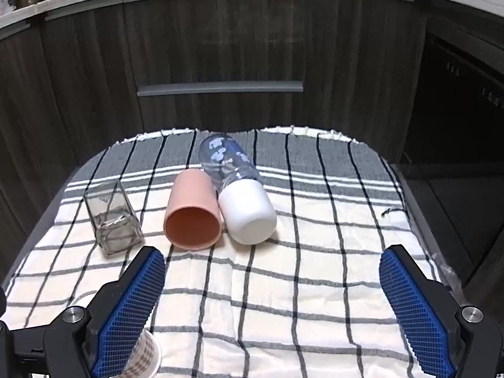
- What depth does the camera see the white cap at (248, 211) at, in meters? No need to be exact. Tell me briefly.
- Depth: 0.38 m.
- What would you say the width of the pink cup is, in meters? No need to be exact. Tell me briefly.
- Around 0.07 m, I'd say.
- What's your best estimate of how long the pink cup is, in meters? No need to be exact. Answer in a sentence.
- It measures roughly 0.11 m.
